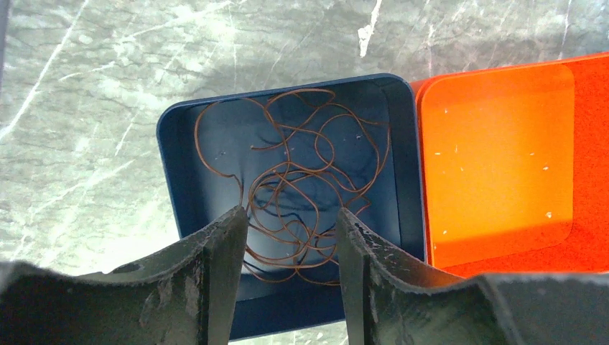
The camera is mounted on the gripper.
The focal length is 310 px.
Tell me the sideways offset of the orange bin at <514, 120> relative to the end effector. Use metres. Seen from the wrist camera, the orange bin at <514, 120> is offset from the fingertips by 0.21 m right.
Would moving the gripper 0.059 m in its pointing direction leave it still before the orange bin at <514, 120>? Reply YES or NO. YES
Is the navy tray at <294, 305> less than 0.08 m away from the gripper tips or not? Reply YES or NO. NO
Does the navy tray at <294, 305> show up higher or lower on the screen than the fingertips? The navy tray at <294, 305> is lower in the frame.
